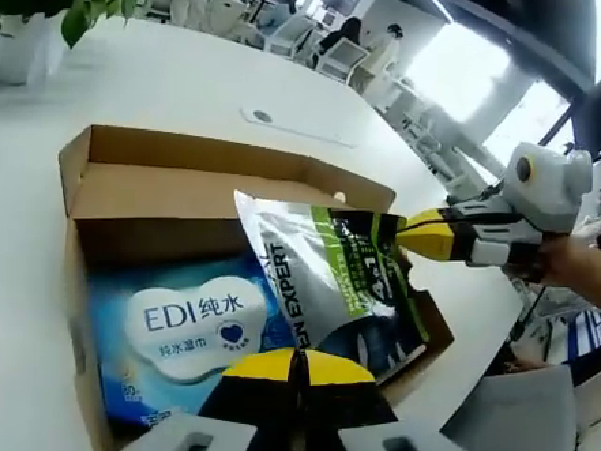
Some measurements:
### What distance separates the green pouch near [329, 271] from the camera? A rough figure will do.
16 centimeters.

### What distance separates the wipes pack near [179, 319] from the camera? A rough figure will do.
18 centimeters.

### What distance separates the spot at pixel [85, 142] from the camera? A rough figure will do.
20 centimeters.

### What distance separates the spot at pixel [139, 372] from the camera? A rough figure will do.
14 centimeters.

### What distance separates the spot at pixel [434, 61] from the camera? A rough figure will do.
406 centimeters.

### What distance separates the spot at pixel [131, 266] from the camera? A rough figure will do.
18 centimeters.

